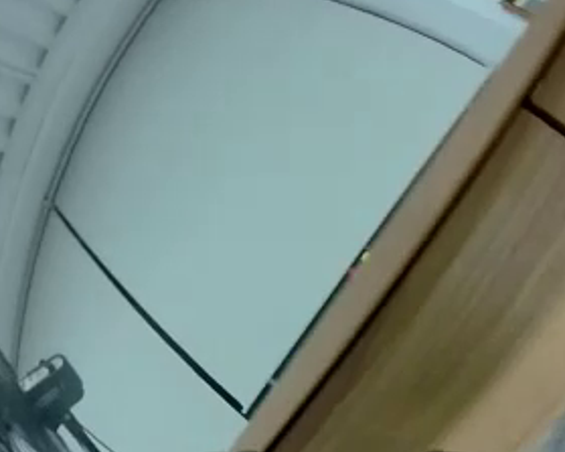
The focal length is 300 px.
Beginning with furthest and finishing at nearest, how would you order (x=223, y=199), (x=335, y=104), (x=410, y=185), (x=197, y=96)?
(x=197, y=96) > (x=223, y=199) > (x=335, y=104) > (x=410, y=185)

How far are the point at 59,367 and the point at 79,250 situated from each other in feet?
3.937

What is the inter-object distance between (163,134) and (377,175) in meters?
1.091

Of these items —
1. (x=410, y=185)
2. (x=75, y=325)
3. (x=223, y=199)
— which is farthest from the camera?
(x=75, y=325)

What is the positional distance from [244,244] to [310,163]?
0.423m

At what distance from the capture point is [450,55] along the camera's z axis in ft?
3.524

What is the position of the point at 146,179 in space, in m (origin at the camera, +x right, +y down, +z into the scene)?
(-0.690, -0.253, 1.581)

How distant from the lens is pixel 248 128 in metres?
1.369

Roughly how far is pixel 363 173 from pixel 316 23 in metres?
0.759

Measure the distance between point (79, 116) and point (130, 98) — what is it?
1.565ft

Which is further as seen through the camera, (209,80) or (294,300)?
(209,80)

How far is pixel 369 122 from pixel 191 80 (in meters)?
0.944

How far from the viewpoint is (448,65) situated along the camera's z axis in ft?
3.514

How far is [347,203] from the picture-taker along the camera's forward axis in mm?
1141

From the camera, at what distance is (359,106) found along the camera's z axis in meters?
1.182

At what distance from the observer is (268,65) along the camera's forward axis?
54.48 inches

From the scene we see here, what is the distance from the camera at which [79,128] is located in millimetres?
1915

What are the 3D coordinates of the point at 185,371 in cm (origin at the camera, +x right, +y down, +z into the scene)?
(-48.4, 66.9, 133.9)

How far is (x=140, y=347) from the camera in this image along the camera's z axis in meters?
1.476

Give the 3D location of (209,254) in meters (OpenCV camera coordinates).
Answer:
(-0.321, 0.118, 1.356)

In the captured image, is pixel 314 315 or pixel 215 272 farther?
pixel 215 272

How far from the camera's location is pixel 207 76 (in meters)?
1.518

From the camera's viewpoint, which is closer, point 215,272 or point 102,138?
point 215,272
